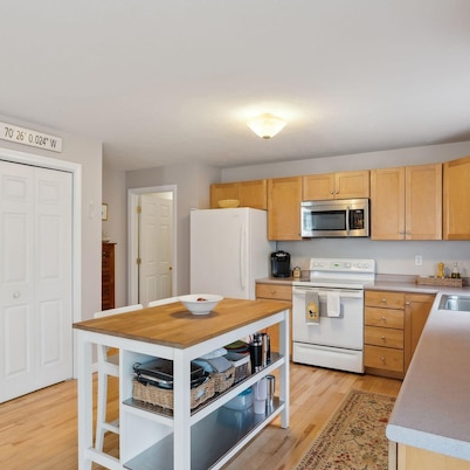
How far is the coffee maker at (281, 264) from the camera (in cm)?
468.0
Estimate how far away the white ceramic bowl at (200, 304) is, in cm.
236.5
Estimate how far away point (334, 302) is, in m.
3.857
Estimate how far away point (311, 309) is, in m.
3.977
